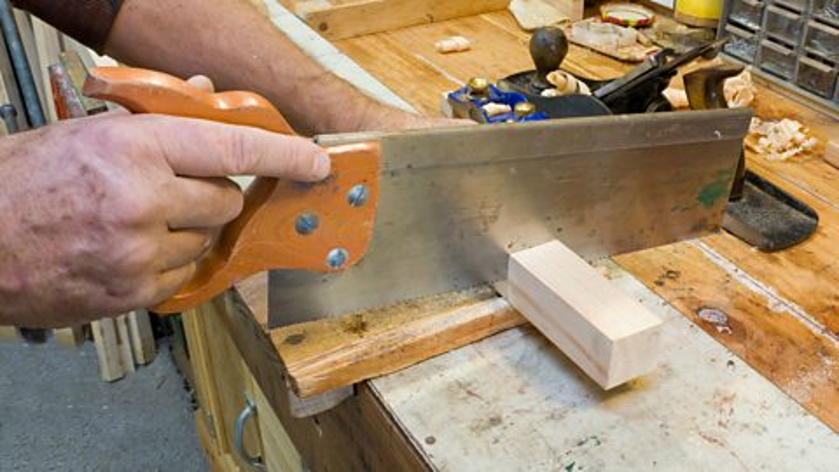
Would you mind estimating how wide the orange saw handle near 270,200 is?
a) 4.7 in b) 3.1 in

a

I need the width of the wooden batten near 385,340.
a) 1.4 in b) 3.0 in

a

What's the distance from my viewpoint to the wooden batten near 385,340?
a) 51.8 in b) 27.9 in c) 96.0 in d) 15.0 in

b

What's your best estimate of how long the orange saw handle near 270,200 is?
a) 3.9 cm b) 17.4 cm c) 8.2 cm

b

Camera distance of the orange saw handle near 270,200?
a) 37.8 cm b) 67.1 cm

b

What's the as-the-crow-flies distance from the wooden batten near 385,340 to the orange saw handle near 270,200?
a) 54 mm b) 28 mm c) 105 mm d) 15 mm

c

